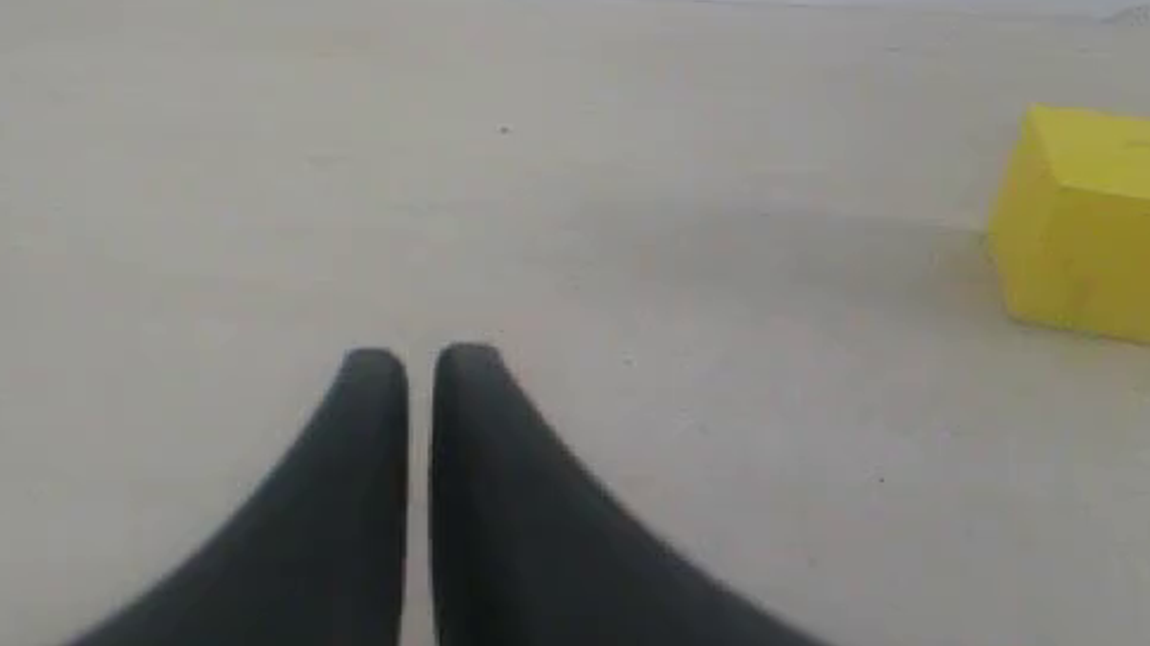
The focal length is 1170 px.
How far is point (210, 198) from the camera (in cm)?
49.2
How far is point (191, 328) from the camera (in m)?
0.42
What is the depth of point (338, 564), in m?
0.07
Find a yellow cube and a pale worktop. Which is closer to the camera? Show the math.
Yellow cube: pixel (1094, 231), depth ≈ 40.9 cm
Pale worktop: pixel (27, 241), depth ≈ 46.1 cm
Comparison: 40.9 < 46.1
Closer to the camera: yellow cube
